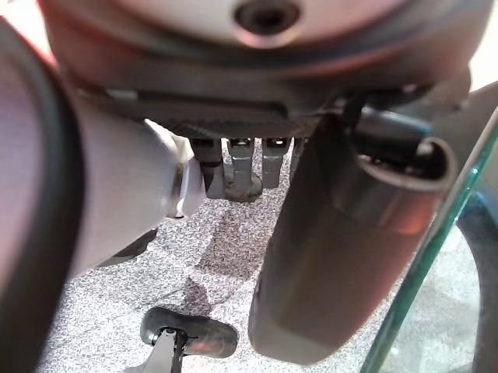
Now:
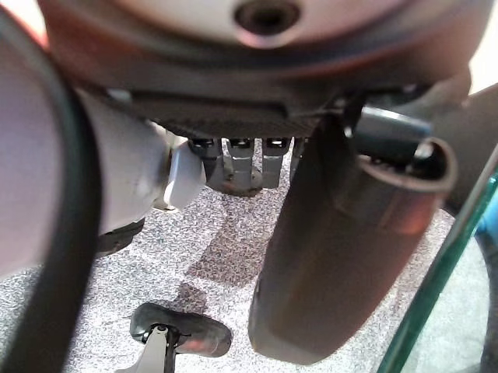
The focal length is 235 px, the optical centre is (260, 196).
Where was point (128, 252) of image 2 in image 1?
[135, 259]
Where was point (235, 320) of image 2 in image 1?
[240, 322]
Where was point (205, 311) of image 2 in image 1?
[210, 314]
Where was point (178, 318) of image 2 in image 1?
[185, 321]
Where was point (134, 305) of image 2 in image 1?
[143, 309]
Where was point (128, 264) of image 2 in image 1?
[136, 271]
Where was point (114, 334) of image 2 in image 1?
[125, 338]
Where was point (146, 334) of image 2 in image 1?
[155, 337]
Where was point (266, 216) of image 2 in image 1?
[266, 220]
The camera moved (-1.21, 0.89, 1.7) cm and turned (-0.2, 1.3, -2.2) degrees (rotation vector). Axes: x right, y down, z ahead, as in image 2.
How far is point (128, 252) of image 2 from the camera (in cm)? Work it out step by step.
Match in image 1: (135, 259)
Lens distortion: small
Corrected for the turn = (135, 259) rotated by (0.2, -1.3, 2.2) degrees = (126, 254)
Shift in x = 126 − 128 = -2 px, too small to triangulate
Depth ≈ 47.1 cm
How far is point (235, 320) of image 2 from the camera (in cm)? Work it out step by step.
Match in image 1: (240, 322)
Lens distortion: small
Corrected for the turn = (240, 322) rotated by (0.2, -1.3, 2.2) degrees = (230, 320)
Shift in x = 230 − 235 = -5 px, too small to triangulate
Depth ≈ 48.5 cm
